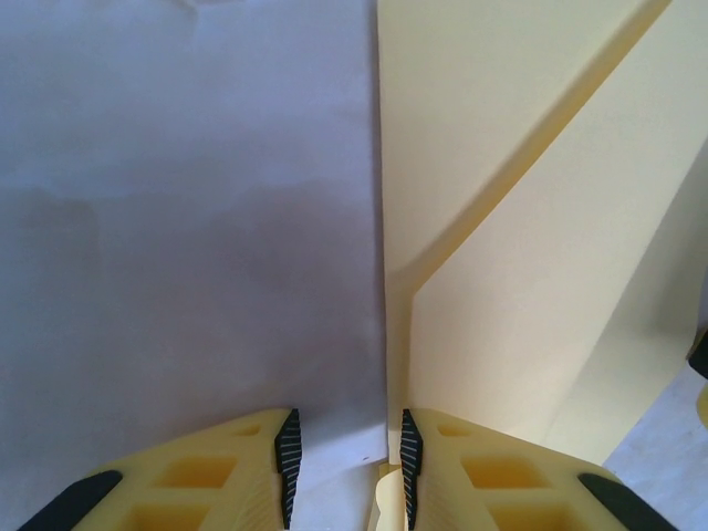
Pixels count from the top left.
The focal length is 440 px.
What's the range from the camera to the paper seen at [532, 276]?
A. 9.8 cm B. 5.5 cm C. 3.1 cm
A
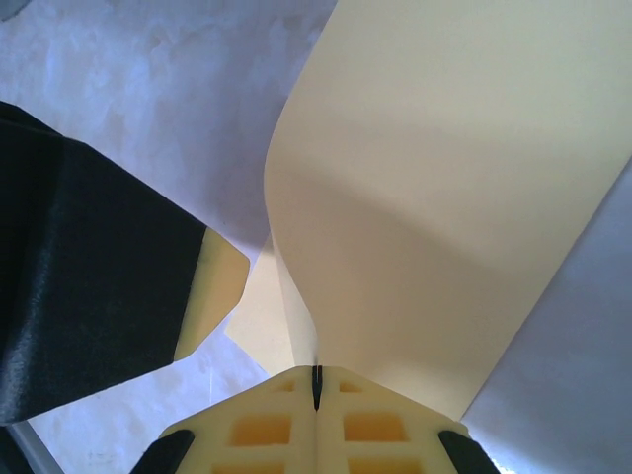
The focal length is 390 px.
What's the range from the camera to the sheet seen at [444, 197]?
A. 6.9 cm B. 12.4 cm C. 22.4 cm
B
